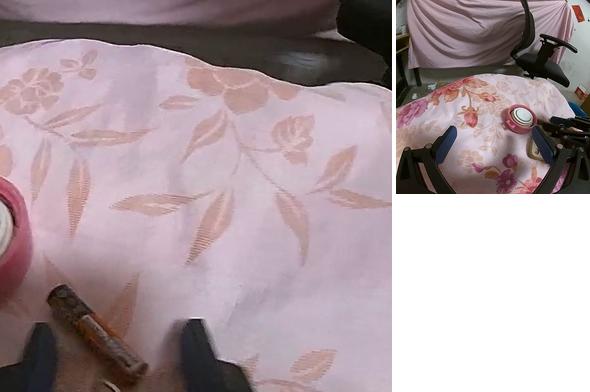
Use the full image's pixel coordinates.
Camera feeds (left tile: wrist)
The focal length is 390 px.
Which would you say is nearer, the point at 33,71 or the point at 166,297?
the point at 166,297

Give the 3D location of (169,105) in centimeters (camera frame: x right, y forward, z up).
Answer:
(-1.1, 17.1, 4.0)

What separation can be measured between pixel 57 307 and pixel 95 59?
0.14m

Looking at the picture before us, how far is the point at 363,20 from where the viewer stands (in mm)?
434

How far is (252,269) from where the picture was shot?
5.07 inches

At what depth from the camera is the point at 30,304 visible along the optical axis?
0.12 metres

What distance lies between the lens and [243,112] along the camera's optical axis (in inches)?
6.66

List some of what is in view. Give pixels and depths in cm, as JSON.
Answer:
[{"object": "rusty orange battery", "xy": [97, 335], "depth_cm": 11.1}, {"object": "floral pink tablecloth", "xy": [248, 184], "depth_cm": 15.0}]

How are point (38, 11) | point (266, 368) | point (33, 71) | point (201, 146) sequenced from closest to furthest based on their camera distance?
1. point (266, 368)
2. point (201, 146)
3. point (33, 71)
4. point (38, 11)

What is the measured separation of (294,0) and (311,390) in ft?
2.82

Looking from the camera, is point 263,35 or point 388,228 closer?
point 388,228

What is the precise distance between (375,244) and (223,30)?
90.7 centimetres

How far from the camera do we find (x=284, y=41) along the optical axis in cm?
90.9

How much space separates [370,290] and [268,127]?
3.11 inches

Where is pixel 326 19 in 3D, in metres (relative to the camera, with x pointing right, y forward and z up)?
(0.311, 0.791, 0.398)

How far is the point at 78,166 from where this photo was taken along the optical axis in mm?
157

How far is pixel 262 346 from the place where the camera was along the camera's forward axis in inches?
4.37

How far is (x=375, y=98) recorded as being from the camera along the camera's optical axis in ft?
0.62
